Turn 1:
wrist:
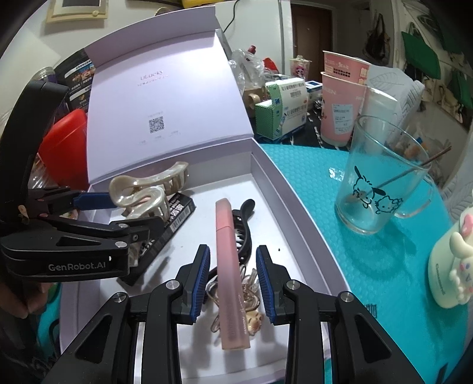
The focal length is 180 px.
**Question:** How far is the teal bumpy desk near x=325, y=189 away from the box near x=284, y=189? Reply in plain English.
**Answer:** I'd say 9.4 centimeters.

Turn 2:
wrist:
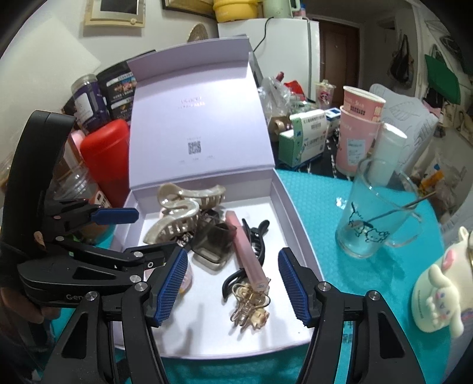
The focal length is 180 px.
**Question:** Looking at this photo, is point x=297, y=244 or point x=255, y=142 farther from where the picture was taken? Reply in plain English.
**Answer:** Point x=255, y=142, by depth.

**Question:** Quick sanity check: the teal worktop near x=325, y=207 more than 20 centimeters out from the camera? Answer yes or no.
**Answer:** Yes.

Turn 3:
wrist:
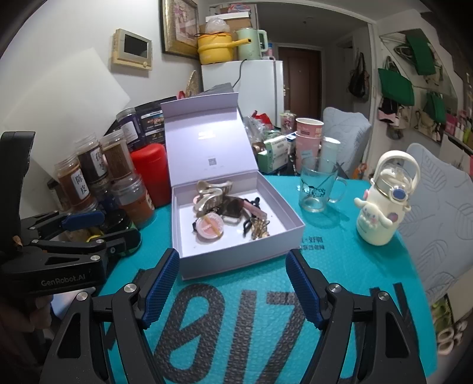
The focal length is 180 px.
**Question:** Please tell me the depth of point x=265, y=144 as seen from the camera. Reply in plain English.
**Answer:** About 50.8 centimeters from the camera.

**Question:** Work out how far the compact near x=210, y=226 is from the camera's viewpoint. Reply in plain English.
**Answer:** Depth: 35.2 centimeters.

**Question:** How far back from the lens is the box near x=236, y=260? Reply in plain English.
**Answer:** It's roughly 28.4 centimeters from the lens.

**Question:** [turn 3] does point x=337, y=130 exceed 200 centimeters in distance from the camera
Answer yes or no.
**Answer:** No.

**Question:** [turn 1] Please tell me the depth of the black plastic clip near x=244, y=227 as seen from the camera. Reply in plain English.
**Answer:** Looks like 16.5 centimeters.

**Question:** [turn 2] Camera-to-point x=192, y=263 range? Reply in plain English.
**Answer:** Roughly 21.6 centimeters from the viewpoint.

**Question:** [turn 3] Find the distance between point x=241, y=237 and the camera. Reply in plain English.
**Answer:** It's about 35.2 centimeters away.

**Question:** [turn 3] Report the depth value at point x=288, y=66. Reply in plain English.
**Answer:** Looks like 287.9 centimeters.

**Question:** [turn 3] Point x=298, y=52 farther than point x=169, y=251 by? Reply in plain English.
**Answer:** My estimate is 250.2 centimeters.

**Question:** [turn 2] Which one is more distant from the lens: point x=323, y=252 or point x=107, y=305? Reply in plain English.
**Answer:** Point x=323, y=252 lies farther out.

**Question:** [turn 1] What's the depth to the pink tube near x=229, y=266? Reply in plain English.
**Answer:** Estimated at 10.3 centimeters.

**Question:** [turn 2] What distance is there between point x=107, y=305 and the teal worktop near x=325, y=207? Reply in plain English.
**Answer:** ~29.1 centimeters

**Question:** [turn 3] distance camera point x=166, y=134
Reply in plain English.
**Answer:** 45.2 centimeters from the camera.

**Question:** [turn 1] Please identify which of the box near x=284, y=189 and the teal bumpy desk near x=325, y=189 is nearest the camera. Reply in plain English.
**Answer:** That's the box.

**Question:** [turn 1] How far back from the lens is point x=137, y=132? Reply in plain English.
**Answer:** The camera is 19.1 centimeters from point x=137, y=132.

